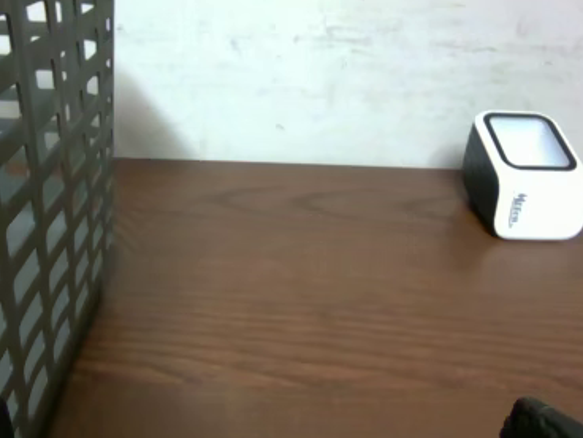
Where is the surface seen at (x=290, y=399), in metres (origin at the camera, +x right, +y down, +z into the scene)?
(-0.001, 0.109, 0.308)

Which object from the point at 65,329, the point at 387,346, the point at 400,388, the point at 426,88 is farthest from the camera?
the point at 426,88

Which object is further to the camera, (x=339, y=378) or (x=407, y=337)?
(x=407, y=337)

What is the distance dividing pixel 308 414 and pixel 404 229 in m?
0.25

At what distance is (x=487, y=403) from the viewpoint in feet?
1.04

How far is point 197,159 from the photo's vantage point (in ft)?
2.00

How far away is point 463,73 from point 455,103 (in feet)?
0.11

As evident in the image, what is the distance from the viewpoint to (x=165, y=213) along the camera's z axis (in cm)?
49.4

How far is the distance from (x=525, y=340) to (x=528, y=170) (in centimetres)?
17.4

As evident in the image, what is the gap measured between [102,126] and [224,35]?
0.28 m

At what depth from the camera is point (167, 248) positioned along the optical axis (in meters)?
0.44

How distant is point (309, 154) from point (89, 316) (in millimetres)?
346

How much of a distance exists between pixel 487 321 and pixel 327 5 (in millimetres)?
346

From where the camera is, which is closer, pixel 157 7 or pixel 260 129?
pixel 157 7

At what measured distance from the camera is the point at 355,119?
600 millimetres

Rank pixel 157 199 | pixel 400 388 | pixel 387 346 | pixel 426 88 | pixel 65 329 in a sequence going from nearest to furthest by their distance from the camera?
pixel 65 329
pixel 400 388
pixel 387 346
pixel 157 199
pixel 426 88

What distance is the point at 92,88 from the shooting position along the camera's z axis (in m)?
0.28

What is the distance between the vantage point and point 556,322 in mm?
394

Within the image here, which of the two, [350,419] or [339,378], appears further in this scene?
[339,378]

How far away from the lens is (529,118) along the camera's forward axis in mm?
534

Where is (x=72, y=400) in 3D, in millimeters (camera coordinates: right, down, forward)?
(-131, 108, 292)

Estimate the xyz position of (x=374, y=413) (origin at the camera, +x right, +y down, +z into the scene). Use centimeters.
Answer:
(4.9, 11.6, 30.5)

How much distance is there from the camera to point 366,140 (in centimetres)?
61.2
